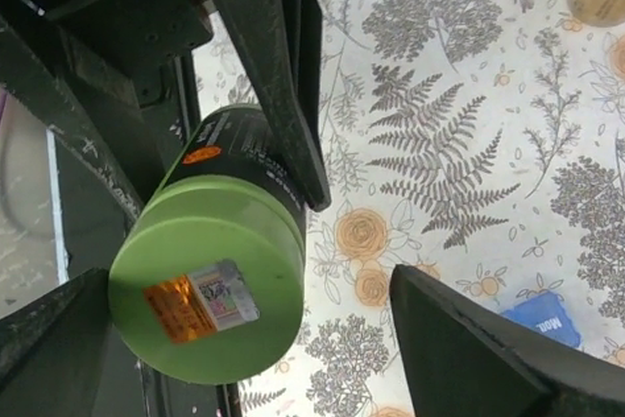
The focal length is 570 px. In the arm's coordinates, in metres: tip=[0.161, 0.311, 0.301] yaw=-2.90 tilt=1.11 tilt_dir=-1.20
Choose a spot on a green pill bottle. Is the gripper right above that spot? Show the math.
Green pill bottle: at (208, 263)
Where the gripper would land: (251, 277)
Error right in the image ≈ -0.007 m
Error up in the image ≈ 0.002 m
Image right, in the arm's axes = (cos(yaw), sin(yaw)) = (cos(-2.90), sin(-2.90)) = (-0.971, -0.239)
Image up, in the arm's axes = (-sin(yaw), cos(yaw)) = (0.239, -0.971)
Move = error right × image right + error up × image up = -0.007 × (-0.971, -0.239) + 0.002 × (0.239, -0.971) = (0.007, 0.000) m
Target = tip + move = (0.161, 0.311) + (0.007, 0.000) = (0.168, 0.311) m
Distance to move = √(0.007² + 0.000²) = 0.007 m
Lined up (within 0.02 m)? 0.007 < 0.02, so yes
